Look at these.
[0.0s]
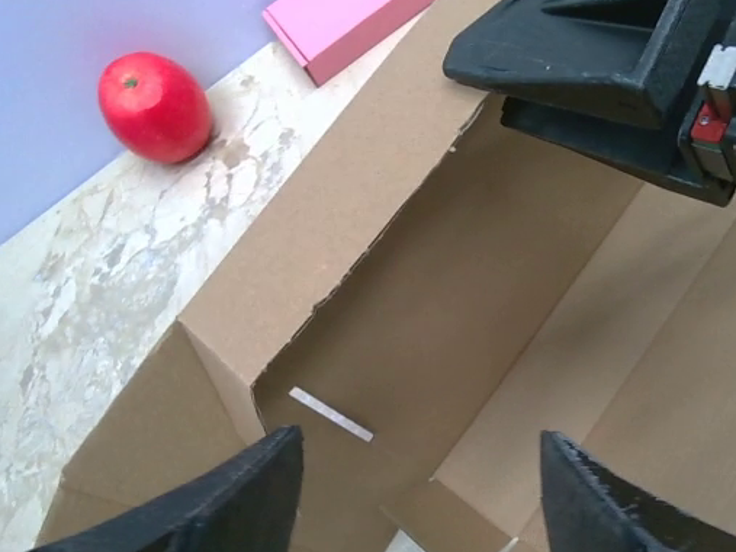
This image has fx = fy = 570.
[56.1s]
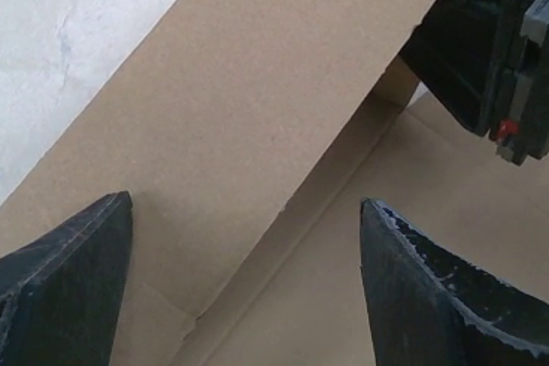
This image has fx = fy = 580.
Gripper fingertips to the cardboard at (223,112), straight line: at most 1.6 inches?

yep

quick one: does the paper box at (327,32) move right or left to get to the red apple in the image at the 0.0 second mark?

left

